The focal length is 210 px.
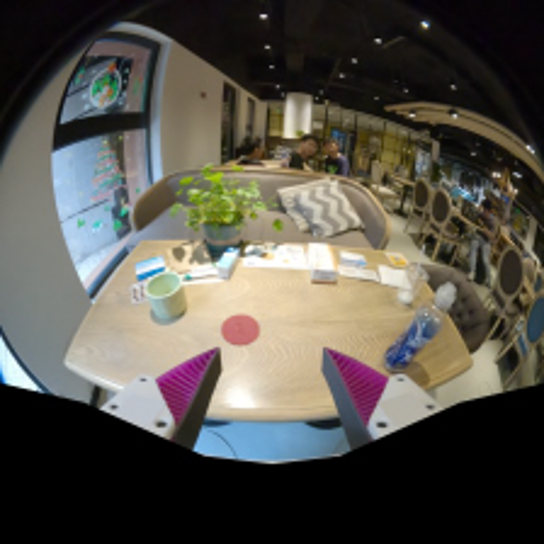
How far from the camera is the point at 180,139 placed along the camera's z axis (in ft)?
5.95

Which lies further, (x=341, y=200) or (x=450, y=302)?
(x=341, y=200)

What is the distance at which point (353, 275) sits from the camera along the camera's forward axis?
2.266 ft

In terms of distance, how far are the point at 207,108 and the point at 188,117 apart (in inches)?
27.47

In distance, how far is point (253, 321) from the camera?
1.677ft

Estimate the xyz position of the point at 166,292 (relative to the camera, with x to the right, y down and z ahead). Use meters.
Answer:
(-0.291, 0.059, 0.524)

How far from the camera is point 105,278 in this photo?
117.7 centimetres

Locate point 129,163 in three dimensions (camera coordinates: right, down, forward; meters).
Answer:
(-1.184, -0.883, 1.272)

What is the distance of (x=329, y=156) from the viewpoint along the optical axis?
8.058 ft

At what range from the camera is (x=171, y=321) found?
482 millimetres

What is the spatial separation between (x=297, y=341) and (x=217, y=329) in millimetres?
192

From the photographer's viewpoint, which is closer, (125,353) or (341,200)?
(125,353)

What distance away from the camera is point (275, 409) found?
13.23 inches

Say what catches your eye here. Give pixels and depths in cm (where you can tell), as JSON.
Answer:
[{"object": "leafy green plant", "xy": [219, 205], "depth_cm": 62.1}, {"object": "grey striped cushion", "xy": [319, 207], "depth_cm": 140.0}, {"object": "flat red disc", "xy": [241, 329], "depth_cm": 49.0}, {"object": "pale green mug", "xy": [163, 297], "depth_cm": 45.1}, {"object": "bench", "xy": [292, 341], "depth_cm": 47.1}, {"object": "crumpled clear plastic bottle", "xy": [414, 338]}]

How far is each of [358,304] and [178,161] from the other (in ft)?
7.29

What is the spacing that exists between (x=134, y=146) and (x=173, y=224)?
2.900 feet

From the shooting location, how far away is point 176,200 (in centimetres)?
161.0

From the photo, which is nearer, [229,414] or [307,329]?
[229,414]
